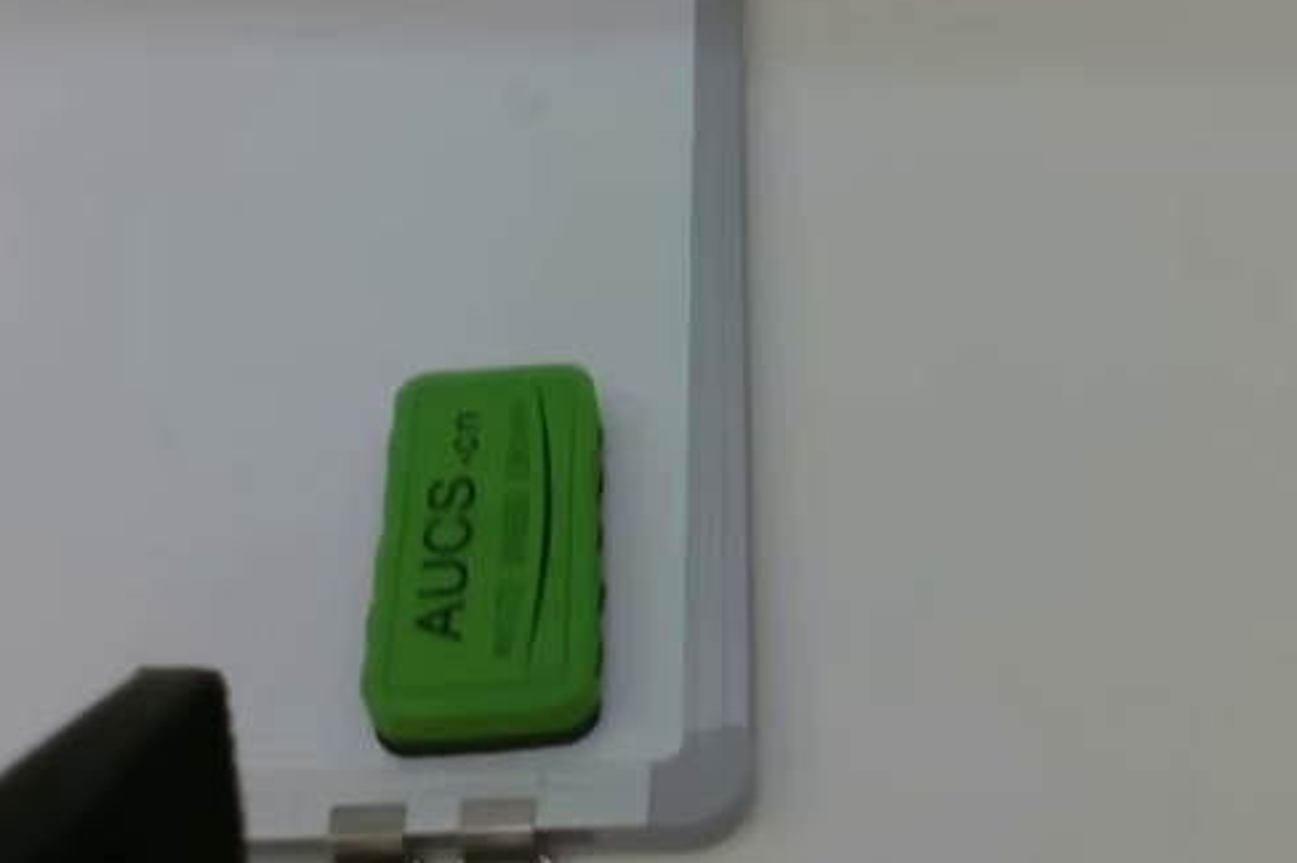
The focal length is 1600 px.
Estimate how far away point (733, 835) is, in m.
0.388
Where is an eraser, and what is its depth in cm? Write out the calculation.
Position in the image: (483, 558)
Edge pixels: (376, 560), (600, 560)
Span in the image = 600 - 376 = 224 px
Real span ≈ 5.8 cm
Depth = focal length × real span / span in the image = 1600 × 5.8 / 224 = 41.4 cm
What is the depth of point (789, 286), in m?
0.497
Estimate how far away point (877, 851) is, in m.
0.384
